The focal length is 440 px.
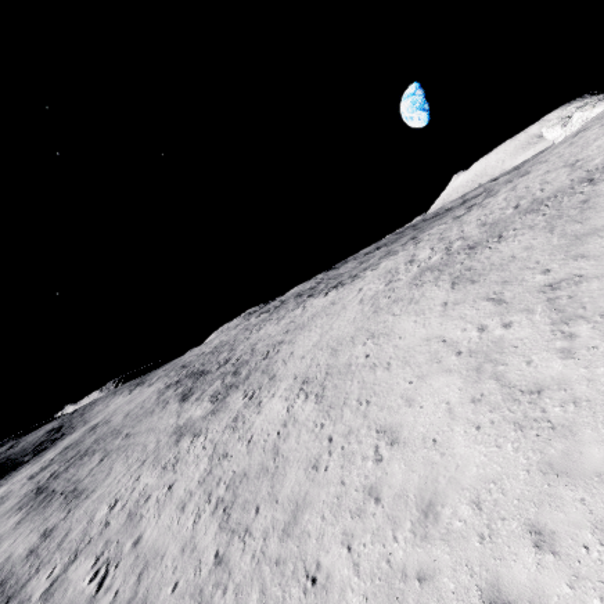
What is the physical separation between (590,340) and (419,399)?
4.29 metres

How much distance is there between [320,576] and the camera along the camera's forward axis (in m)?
8.98

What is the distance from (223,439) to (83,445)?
32.4 meters

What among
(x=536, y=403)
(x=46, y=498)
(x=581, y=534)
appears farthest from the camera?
(x=46, y=498)

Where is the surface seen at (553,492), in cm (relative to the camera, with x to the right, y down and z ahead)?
(381, 294, 707)

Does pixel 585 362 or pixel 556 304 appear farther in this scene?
pixel 556 304

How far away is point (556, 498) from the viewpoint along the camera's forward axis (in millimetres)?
6953

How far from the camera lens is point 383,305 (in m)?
23.4

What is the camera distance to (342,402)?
1554 cm

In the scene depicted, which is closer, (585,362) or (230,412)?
(585,362)

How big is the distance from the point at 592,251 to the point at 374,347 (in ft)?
26.9

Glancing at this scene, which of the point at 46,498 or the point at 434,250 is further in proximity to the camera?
the point at 46,498

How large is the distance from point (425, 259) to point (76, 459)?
3547 cm

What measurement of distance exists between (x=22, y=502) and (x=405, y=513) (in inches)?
1513

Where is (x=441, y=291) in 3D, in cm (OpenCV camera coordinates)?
(552, -36, 1847)

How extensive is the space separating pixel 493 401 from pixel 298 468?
20.7ft

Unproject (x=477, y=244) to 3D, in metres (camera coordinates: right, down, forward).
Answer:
(7.76, -2.51, 20.79)

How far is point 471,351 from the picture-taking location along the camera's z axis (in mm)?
12396

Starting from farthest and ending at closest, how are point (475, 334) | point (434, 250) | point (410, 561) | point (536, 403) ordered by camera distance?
point (434, 250)
point (475, 334)
point (536, 403)
point (410, 561)

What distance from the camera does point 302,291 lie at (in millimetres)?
78625

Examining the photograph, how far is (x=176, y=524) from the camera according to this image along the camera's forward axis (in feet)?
51.3

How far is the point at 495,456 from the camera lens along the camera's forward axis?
28.0 ft

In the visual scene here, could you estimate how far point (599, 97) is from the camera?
6395cm
